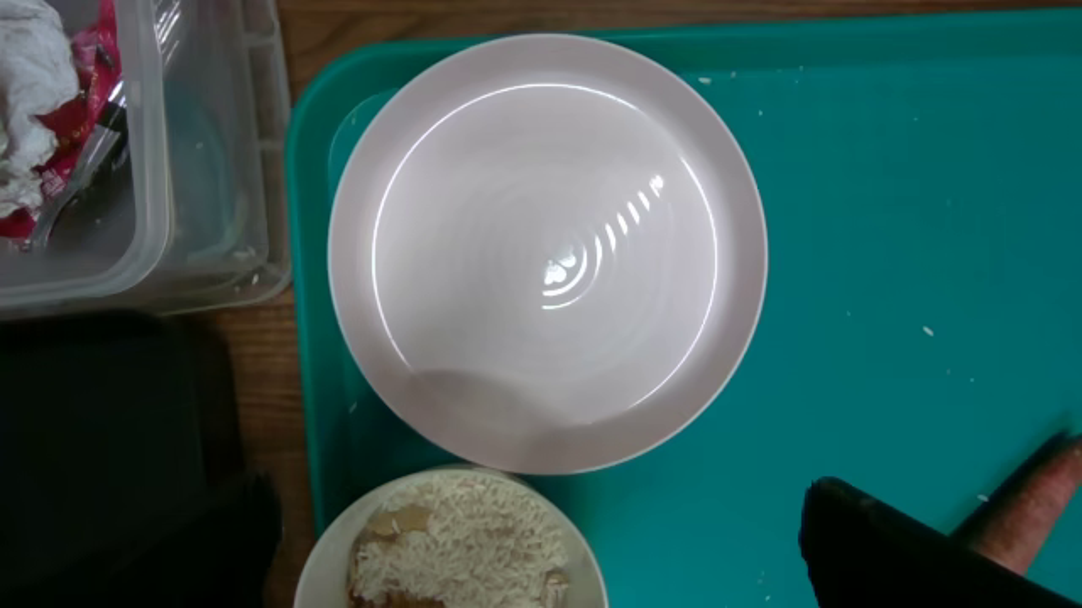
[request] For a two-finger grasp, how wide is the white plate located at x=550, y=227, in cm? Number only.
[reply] 18.6
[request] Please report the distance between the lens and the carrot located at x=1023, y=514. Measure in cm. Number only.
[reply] 24.9
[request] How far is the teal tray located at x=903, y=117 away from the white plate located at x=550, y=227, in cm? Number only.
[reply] 17.9
